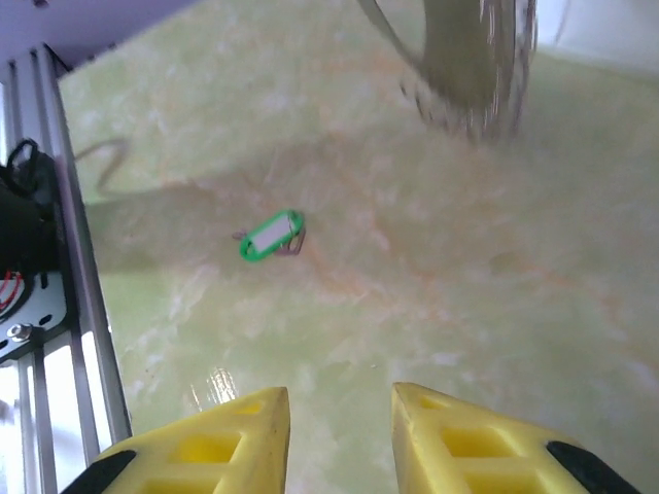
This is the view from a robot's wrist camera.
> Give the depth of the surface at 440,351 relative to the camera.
21.9 cm
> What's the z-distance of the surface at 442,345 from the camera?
22.1 cm
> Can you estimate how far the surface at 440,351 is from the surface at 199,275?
16.9 cm
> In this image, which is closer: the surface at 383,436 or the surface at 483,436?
the surface at 483,436
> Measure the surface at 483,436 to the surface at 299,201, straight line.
23.5 cm
